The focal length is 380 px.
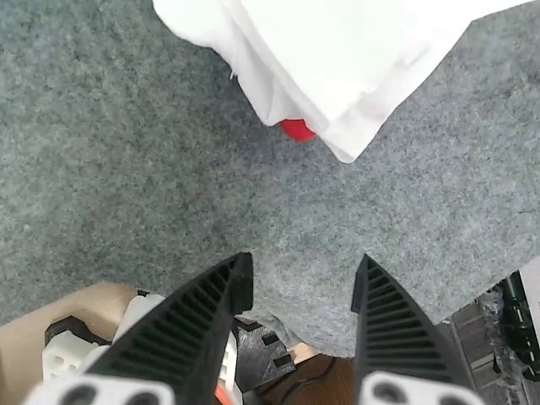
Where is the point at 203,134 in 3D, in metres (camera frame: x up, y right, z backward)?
(0.034, -0.037, -0.190)

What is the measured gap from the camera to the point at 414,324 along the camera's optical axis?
0.095m

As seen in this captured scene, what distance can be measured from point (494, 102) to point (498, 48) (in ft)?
0.093

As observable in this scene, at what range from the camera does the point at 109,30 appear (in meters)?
0.177

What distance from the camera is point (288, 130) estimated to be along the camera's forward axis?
0.174m

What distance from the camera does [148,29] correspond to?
7.03 inches

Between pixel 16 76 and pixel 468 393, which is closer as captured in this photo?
pixel 468 393

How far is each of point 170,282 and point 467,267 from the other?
16.5 centimetres

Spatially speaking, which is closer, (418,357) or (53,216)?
(418,357)

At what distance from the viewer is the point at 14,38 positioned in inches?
6.81

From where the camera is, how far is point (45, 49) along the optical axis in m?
0.176

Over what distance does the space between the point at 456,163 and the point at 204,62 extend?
0.475 feet

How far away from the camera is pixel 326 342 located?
213mm

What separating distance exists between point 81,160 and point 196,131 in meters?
0.058

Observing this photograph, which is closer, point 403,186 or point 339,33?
point 339,33

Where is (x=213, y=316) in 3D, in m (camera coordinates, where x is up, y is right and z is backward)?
(-0.030, -0.017, -0.101)

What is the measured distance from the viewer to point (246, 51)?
13.2cm
